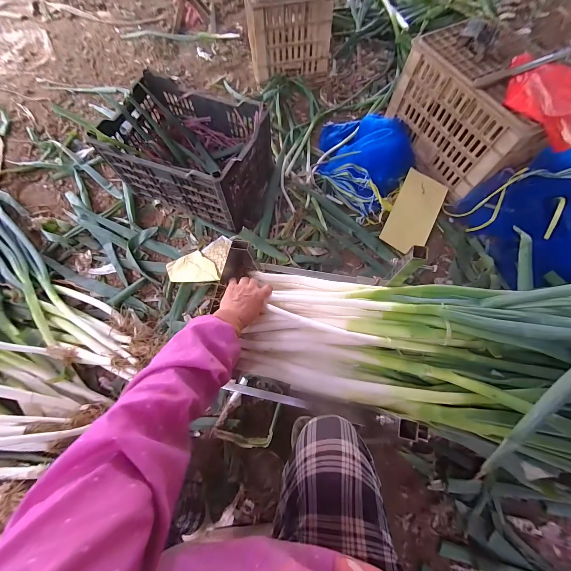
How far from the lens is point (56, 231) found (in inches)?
35.33

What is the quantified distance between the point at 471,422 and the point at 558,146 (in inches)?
31.51

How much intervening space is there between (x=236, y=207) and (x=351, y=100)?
768mm

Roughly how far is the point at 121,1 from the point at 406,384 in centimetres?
235.7

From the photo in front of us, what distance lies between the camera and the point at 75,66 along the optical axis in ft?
4.155

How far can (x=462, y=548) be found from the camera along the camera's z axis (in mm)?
636

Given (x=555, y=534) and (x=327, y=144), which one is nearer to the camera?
(x=555, y=534)

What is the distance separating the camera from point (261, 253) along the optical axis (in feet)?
2.818

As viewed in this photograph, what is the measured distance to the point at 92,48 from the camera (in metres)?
1.315

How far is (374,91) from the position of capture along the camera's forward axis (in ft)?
3.758

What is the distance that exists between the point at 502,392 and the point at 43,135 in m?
1.729

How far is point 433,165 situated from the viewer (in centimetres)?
94.5

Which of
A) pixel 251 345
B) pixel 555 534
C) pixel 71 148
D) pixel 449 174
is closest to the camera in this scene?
pixel 251 345

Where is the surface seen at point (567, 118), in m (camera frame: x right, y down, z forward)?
(0.744, -0.440, 0.673)

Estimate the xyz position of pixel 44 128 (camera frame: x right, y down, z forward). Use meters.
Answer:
(-1.049, -0.683, 1.104)

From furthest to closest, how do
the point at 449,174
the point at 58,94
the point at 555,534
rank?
the point at 58,94, the point at 449,174, the point at 555,534

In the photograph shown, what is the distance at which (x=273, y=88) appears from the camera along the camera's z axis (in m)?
1.144

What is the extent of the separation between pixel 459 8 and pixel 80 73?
1.856 metres

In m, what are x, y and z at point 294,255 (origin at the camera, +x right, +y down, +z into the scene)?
(0.031, -0.102, 0.858)

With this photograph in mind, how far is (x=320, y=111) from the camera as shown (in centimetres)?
113.3

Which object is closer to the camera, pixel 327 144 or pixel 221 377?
pixel 221 377

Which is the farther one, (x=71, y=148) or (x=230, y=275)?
(x=71, y=148)

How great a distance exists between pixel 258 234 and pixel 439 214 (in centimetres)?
66.4
